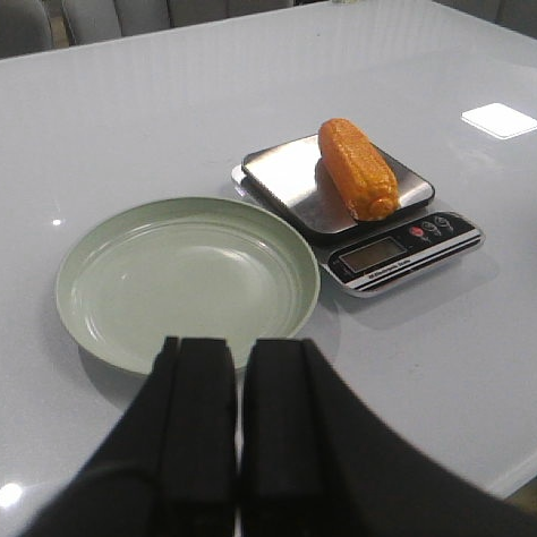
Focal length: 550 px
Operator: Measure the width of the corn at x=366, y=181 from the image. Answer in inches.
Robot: 1.7
